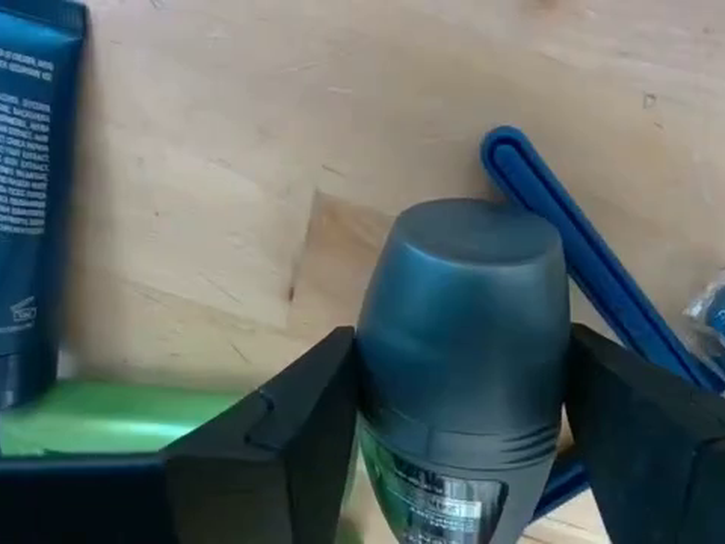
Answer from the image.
Operator: If the green bottle at <124, 416> drifted to the right in the image, would it gain clearance from the dark blue tube at <2, 197>?
(A) yes (B) no
Robot: (A) yes
Operator: If you subtract the horizontal image position of the dark blue tube at <2, 197> from that of the blue razor at <591, 287>, measured from the left edge, is the result positive?
(A) no (B) yes
Robot: (B) yes
Operator: Turning the photo upside down by flipping it top to bottom, on which side would the green bottle at <124, 416> appear, right or left?
(A) right (B) left
Robot: (B) left
